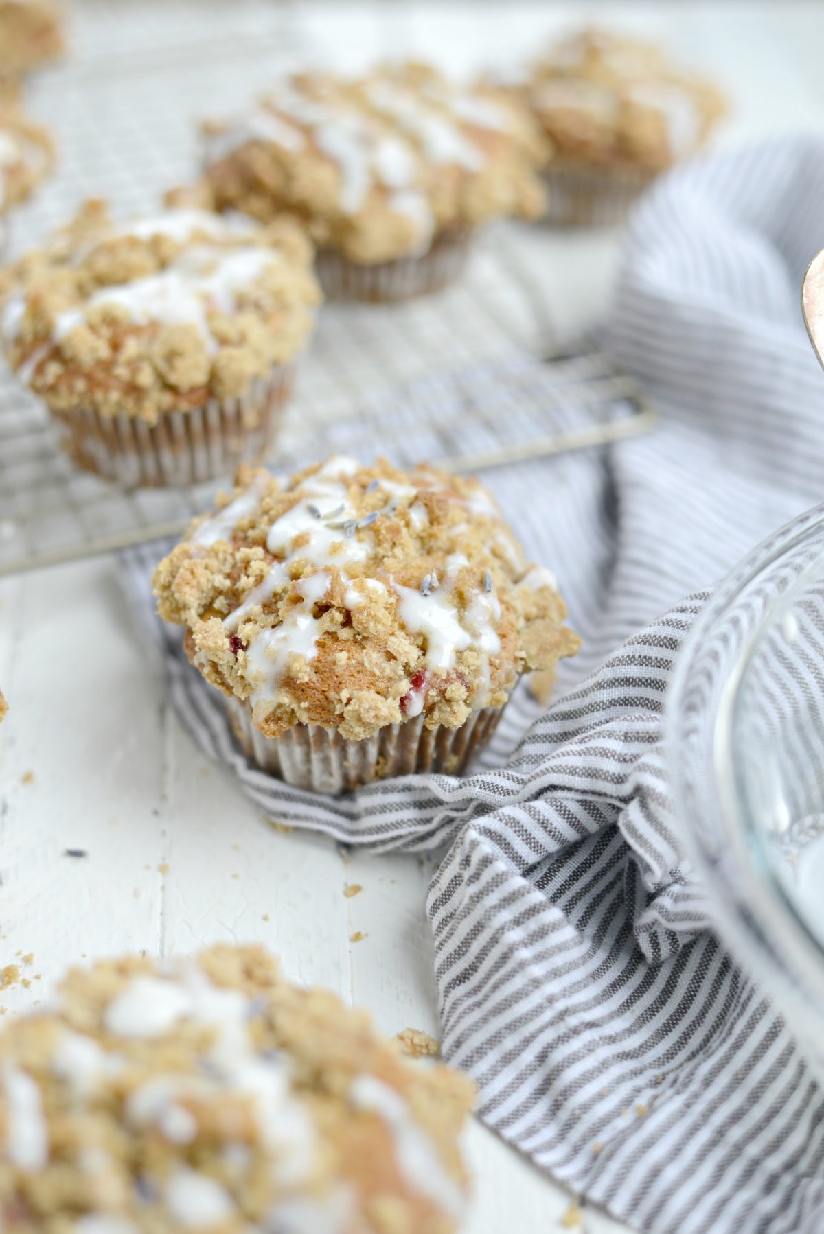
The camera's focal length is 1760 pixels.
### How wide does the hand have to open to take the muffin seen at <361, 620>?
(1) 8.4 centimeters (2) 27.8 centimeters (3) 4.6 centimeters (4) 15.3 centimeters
1

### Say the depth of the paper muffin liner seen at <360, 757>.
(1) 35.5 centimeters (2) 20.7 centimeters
1

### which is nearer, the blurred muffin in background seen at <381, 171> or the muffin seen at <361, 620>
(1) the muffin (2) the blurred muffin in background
1

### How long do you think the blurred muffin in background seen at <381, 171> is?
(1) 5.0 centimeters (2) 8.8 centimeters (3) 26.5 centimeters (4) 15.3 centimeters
2

